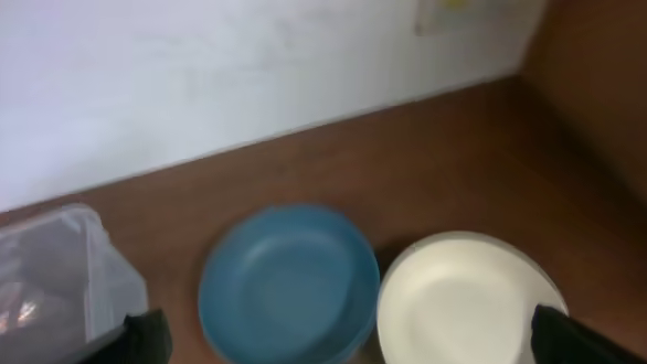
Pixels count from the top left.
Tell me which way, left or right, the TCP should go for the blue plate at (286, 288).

left

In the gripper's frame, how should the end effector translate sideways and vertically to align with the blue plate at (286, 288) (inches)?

2.8 to the left and 8.6 down

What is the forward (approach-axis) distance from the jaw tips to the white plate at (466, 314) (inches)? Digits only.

10.0

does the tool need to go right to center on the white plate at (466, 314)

yes

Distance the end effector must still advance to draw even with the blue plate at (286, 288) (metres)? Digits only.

0.286

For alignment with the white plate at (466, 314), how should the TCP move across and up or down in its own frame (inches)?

5.7 to the right and 9.1 down

